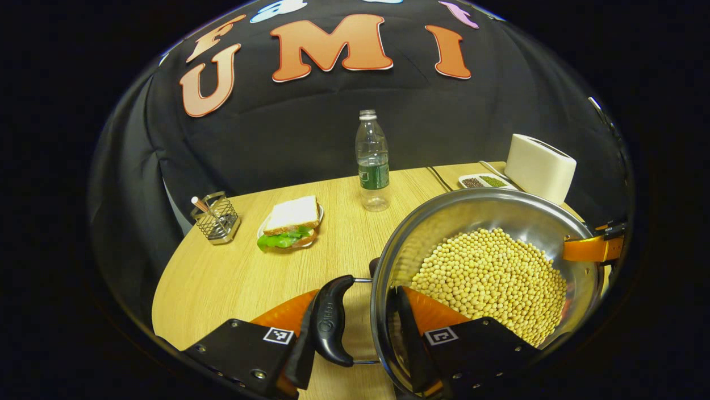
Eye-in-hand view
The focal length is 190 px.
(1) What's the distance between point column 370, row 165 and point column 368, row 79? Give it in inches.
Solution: My estimate is 13.6 in.
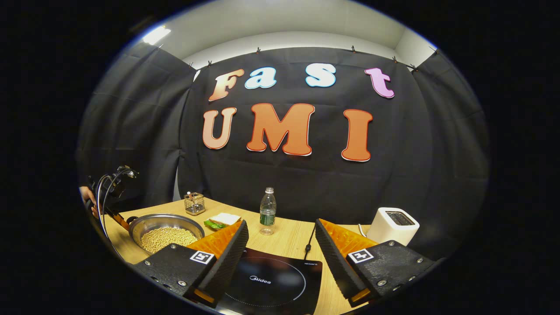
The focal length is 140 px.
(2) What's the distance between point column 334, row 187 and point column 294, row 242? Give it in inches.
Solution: My estimate is 14.7 in.
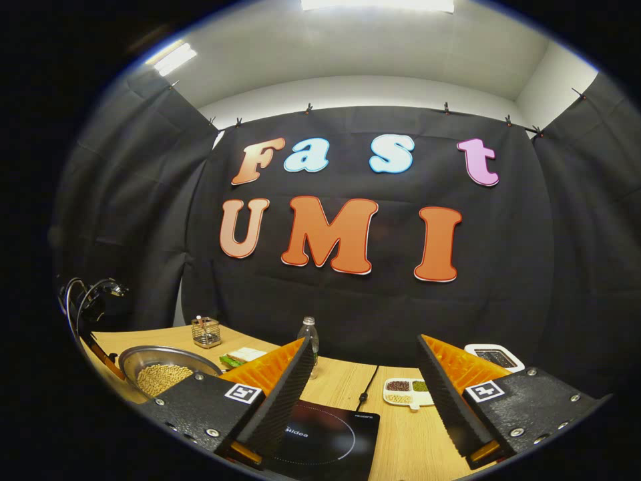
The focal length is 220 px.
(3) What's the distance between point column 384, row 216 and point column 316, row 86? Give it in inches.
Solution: My estimate is 59.9 in.
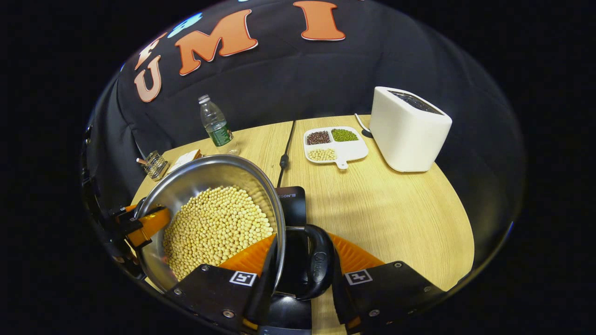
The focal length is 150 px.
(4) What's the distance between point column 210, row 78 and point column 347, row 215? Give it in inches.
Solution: My estimate is 28.1 in.
